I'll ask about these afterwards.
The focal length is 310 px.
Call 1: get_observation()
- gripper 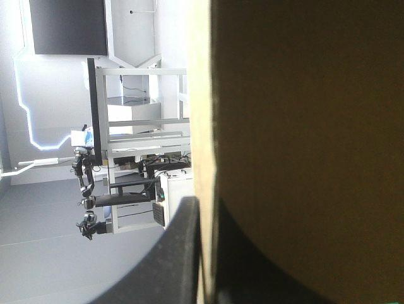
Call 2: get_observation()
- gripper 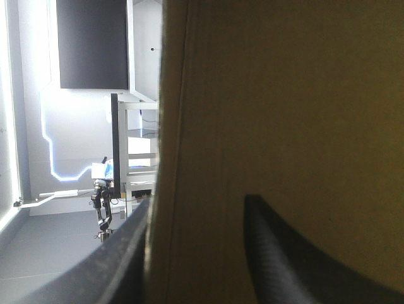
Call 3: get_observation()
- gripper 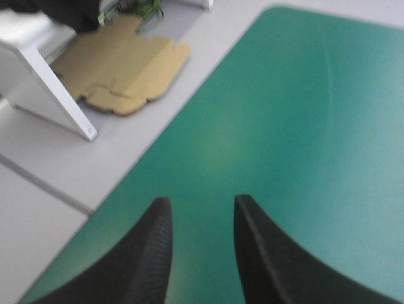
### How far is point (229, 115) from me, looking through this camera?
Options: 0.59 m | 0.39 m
0.39 m

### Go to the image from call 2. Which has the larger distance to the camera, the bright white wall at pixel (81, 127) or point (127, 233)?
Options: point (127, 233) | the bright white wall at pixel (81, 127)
the bright white wall at pixel (81, 127)

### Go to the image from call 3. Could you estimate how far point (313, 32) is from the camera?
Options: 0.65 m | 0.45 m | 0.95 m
0.45 m

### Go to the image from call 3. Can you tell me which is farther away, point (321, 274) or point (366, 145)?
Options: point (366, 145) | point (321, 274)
point (366, 145)

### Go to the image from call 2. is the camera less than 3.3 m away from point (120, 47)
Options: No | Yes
No

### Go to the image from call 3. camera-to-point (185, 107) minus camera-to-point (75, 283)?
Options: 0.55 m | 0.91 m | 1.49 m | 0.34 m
0.34 m

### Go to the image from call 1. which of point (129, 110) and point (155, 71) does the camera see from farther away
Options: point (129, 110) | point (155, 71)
point (129, 110)

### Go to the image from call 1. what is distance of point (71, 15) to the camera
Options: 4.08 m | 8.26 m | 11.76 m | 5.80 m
4.08 m

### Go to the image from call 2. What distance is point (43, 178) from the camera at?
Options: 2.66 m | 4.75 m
4.75 m

